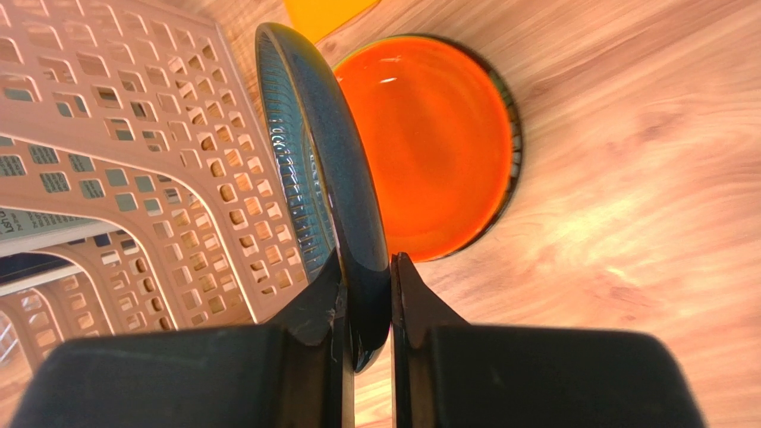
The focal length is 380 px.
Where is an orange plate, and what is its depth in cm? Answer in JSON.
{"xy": [424, 98], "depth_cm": 25.6}
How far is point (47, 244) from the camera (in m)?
0.29
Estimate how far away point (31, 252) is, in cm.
32.0
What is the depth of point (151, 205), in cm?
31.1
